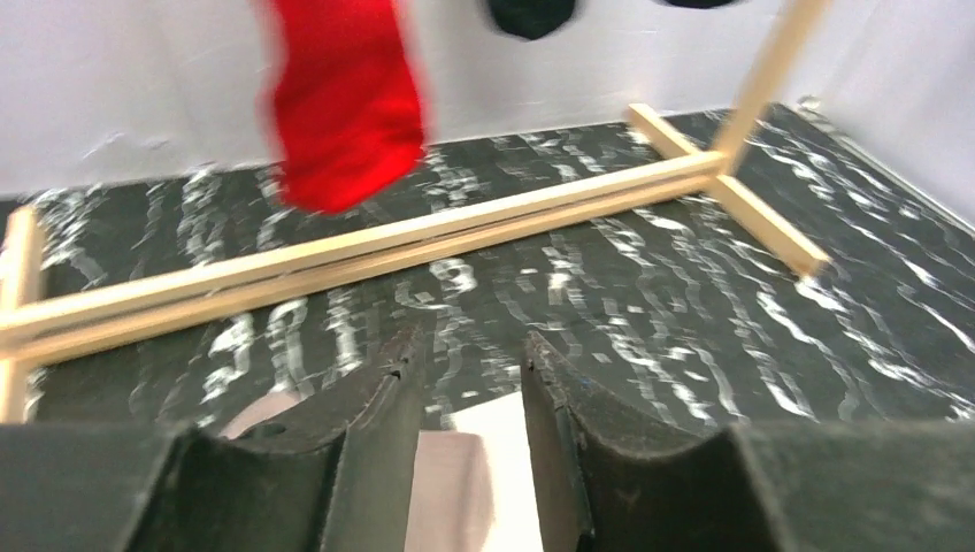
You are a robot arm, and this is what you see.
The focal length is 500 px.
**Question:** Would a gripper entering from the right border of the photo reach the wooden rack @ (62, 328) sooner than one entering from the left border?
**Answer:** no

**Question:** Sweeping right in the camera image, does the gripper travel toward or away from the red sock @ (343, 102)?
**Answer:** away from

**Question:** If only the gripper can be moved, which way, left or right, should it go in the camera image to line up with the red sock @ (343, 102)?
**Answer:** left

